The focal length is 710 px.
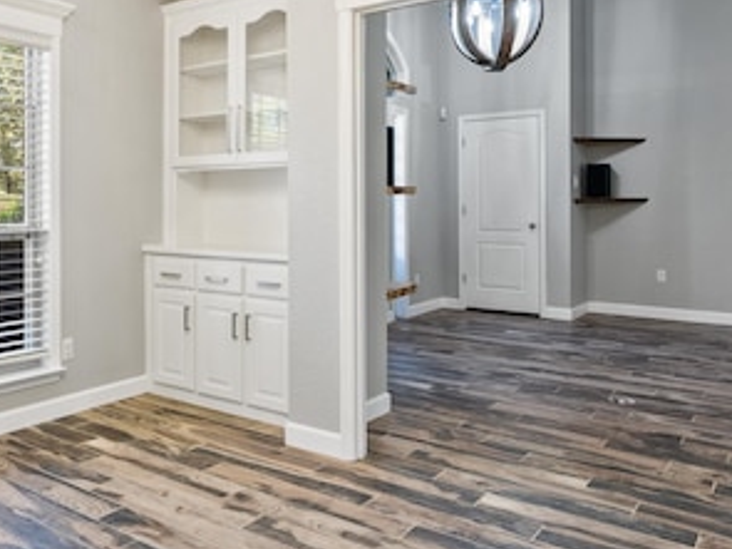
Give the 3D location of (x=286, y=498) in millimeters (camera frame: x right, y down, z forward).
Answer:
(-357, 934, 3050)

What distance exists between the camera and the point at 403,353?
19.8 ft

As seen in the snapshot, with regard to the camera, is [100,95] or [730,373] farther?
[730,373]

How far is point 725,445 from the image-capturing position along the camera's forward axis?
4202 millimetres

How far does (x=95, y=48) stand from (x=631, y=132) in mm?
6071

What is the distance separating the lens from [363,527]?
9.34 feet

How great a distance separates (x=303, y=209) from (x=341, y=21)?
3.02 ft

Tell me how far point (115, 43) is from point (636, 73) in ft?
19.4

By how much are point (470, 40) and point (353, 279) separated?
3495mm

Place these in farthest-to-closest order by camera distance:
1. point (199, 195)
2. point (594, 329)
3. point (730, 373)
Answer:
point (594, 329)
point (730, 373)
point (199, 195)

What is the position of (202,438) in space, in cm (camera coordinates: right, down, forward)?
(-88, 86, 370)

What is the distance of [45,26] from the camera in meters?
3.53

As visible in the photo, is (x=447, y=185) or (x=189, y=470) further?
(x=447, y=185)

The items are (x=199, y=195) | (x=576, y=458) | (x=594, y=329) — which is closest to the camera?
(x=576, y=458)

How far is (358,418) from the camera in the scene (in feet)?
11.6

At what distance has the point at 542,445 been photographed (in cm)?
399

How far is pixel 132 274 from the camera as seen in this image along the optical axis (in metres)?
4.27

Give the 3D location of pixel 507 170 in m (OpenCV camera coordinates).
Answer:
(1.45, -1.17, 8.26)

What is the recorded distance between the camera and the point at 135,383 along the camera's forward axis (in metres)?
4.34

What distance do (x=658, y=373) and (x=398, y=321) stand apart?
2490mm

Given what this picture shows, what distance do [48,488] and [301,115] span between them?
210 cm

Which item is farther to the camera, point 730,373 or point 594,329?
point 594,329

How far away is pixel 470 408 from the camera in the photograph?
4.58m
